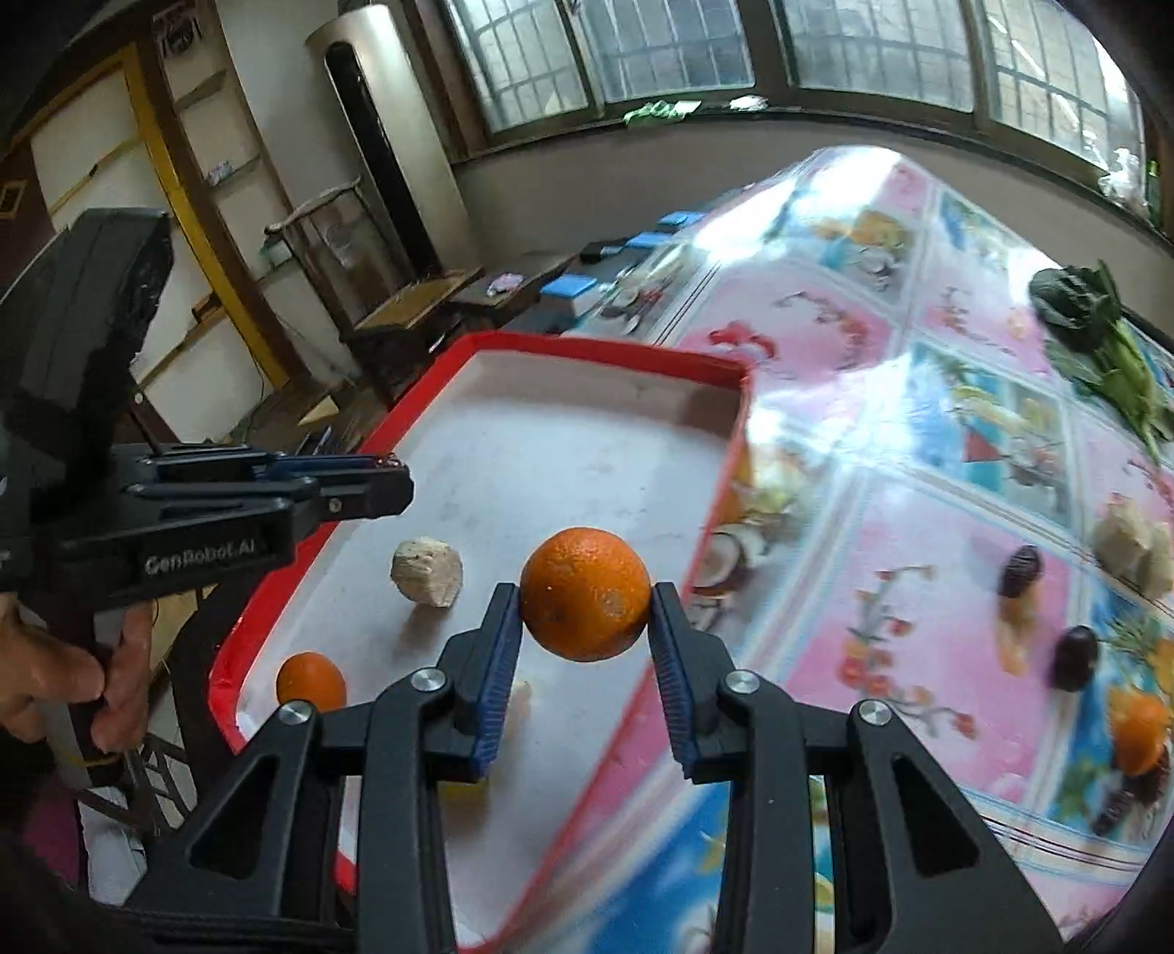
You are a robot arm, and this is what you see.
Determine the physical width of the mandarin @ (585, 584). Tell me briefly. -> The width across the mandarin @ (585, 584) works out to 1.3 inches.
Which one's further back, the mandarin @ (585, 584) or the tray @ (523, 439)? Use a full sentence. -> Of the pair the mandarin @ (585, 584) and the tray @ (523, 439), the one farther out is the tray.
